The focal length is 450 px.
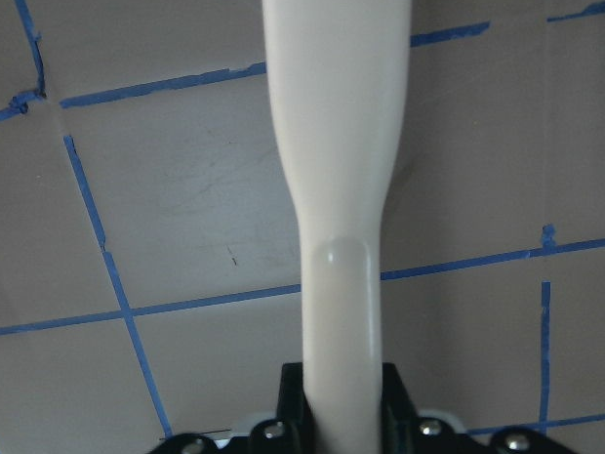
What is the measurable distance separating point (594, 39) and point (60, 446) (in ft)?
2.56

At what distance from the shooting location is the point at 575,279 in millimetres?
508

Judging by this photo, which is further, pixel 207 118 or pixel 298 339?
pixel 298 339

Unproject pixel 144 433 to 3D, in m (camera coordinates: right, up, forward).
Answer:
(-0.206, -0.271, 0.590)

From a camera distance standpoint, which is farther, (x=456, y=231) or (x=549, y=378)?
(x=549, y=378)

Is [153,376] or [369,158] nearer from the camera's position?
[369,158]

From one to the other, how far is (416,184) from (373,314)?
1.174 ft

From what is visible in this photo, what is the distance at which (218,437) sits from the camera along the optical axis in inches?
23.26

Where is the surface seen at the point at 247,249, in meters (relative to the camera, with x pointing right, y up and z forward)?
(-0.061, -0.025, 0.500)

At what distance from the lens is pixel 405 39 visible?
13.7 centimetres

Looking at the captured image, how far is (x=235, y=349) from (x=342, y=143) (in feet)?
1.50

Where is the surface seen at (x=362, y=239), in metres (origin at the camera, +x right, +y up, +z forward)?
(0.018, -0.004, 0.135)

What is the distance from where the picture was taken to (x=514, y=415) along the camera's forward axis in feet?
1.88

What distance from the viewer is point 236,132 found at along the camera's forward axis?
1.499 feet

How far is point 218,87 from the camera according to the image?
0.44m

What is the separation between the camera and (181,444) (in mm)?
104

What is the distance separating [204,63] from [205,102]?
1.39 inches

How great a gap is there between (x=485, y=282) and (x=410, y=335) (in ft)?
0.35

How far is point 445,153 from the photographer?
462 mm

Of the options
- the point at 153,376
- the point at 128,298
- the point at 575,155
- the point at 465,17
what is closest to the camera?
the point at 465,17

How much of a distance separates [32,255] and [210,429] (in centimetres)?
30.5

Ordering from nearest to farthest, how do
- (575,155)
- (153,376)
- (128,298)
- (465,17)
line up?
(465,17) < (575,155) < (128,298) < (153,376)

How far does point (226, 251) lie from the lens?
1.644 feet
